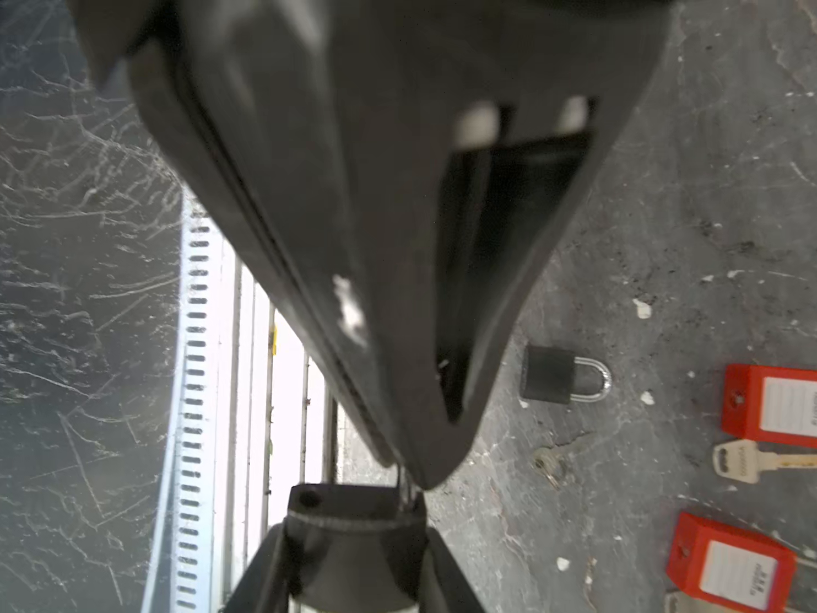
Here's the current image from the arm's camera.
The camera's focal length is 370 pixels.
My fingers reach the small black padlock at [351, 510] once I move 0.0cm to the right, 1.5cm up and 0.3cm back.
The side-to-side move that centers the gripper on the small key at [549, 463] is 13.0cm to the right.
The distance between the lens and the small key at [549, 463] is 24.3cm.
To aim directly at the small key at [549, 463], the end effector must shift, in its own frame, down.
